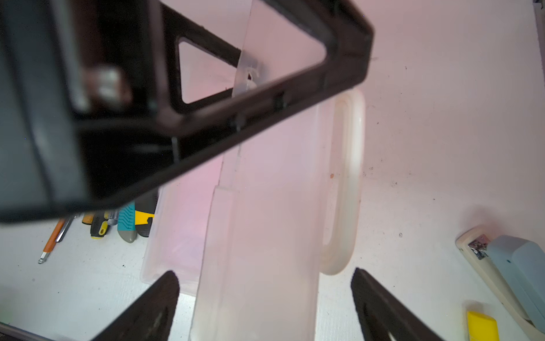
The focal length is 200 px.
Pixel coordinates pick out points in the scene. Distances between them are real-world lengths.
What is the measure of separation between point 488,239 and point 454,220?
38mm

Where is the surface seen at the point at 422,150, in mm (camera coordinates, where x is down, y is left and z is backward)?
(-30, -239, -326)

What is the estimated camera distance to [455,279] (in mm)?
287

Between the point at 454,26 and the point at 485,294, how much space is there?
41.0cm

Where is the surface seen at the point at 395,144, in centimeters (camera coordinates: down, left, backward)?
(-4.0, -20.1, -33.2)

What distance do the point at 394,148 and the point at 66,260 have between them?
603 mm

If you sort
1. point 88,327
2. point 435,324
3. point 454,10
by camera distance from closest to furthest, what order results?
point 435,324 → point 88,327 → point 454,10

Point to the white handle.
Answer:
[347, 177]

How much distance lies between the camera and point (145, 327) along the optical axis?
6.7 cm

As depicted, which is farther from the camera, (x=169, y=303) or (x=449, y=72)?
(x=449, y=72)

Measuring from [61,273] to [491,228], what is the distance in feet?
2.292

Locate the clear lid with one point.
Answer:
(259, 252)

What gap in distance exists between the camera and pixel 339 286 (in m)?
0.294

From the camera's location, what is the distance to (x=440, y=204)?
308 mm

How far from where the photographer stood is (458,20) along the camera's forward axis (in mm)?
370

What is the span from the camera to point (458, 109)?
0.336 metres

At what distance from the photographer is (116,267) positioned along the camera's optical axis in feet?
1.067

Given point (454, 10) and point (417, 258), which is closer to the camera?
point (417, 258)

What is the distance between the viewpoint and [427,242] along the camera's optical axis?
0.979 ft
